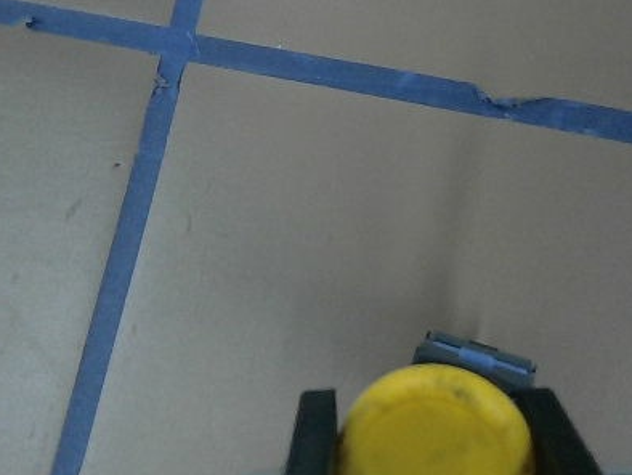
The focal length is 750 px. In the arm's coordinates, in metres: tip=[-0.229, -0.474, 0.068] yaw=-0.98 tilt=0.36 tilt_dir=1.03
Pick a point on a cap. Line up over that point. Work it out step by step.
Cap: at (433, 454)
Spot straight below the gripper: (427, 435)
Gap right in the image ≈ 0.003 m
Gap up in the image ≈ -0.001 m
Image right, in the arm's axes = (cos(yaw), sin(yaw)) = (cos(-0.98), sin(-0.98)) = (0.557, -0.830)
Image up, in the arm's axes = (-sin(yaw), cos(yaw)) = (0.830, 0.557)
Move = gap right · image right + gap up · image up = 0.003 · (0.557, -0.830) + (-0.001) · (0.830, 0.557) = (0.001, -0.003) m
Goal = tip + move = (-0.229, -0.474) + (0.001, -0.003) = (-0.228, -0.477) m
Distance to move = √(0.001² + (-0.003)²) = 0.003 m
Lined up before moving (within 0.02 m)? 0.003 < 0.02, so yes
